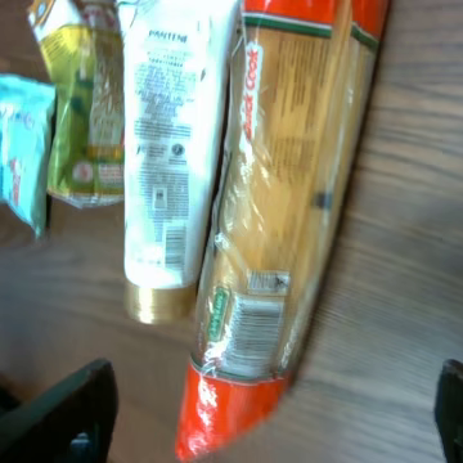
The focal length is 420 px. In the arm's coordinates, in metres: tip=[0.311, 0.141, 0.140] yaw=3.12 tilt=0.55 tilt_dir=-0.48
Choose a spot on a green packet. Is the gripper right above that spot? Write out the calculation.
Green packet: pixel (76, 30)
Where the gripper would land: (407, 248)
Gap right in the image: about -0.192 m
Gap up in the image: about 0.121 m
Image right, in the arm's axes = (cos(yaw), sin(yaw)) = (cos(3.12), sin(3.12)) = (-1.000, 0.022)
Image up, in the arm's axes = (-sin(yaw), cos(yaw)) = (-0.022, -1.000)
Move = gap right * image right + gap up * image up = -0.192 * (-1.000, 0.022) + 0.121 * (-0.022, -1.000) = (0.189, -0.125) m
Goal = tip + move = (0.311, 0.141) + (0.189, -0.125) = (0.500, 0.016) m
Distance to move = sqrt(0.189^2 + (-0.125)^2) = 0.227 m
Lined up (within 0.02 m)? 0.227 >= 0.02, so no
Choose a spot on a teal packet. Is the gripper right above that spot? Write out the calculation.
Teal packet: pixel (18, 98)
Where the gripper would land: (407, 248)
Gap right in the image: about -0.315 m
Gap up in the image: about 0.091 m
Image right, in the arm's axes = (cos(yaw), sin(yaw)) = (cos(3.12), sin(3.12)) = (-1.000, 0.022)
Image up, in the arm's axes = (-sin(yaw), cos(yaw)) = (-0.022, -1.000)
Move = gap right * image right + gap up * image up = -0.315 * (-1.000, 0.022) + 0.091 * (-0.022, -1.000) = (0.313, -0.098) m
Goal = tip + move = (0.311, 0.141) + (0.313, -0.098) = (0.624, 0.043) m
Distance to move = sqrt(0.313^2 + (-0.098)^2) = 0.328 m
Lined up (within 0.02 m)? 0.328 >= 0.02, so no
